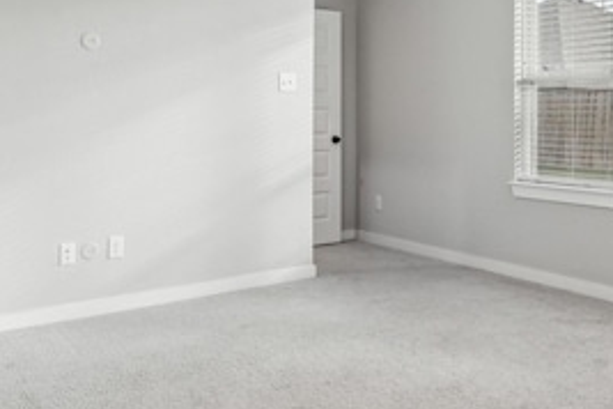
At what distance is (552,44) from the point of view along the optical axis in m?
4.71

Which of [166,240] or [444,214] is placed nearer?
[166,240]

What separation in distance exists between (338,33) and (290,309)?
284 centimetres

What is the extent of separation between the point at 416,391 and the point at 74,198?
2343mm

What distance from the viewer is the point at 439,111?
569cm

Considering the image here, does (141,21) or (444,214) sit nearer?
(141,21)

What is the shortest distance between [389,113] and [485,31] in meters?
1.33

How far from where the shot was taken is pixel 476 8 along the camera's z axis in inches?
205

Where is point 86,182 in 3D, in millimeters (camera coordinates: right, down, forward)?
(-1212, -147, 4525)

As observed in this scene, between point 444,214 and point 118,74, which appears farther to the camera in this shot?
point 444,214

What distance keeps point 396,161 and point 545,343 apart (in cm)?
281

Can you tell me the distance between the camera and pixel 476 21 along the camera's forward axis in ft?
17.2

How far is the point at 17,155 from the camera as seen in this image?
170 inches

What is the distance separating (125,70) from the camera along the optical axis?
4567 millimetres

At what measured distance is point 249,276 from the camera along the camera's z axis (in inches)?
202

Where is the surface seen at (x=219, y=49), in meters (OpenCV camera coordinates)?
(-0.54, -1.00, 4.86)

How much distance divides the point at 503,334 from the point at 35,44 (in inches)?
116

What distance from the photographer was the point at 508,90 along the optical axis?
503 cm

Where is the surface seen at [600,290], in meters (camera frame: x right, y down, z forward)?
(1.81, 0.53, 4.43)

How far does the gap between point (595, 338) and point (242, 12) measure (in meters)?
2.97

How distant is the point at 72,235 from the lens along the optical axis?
4526 mm
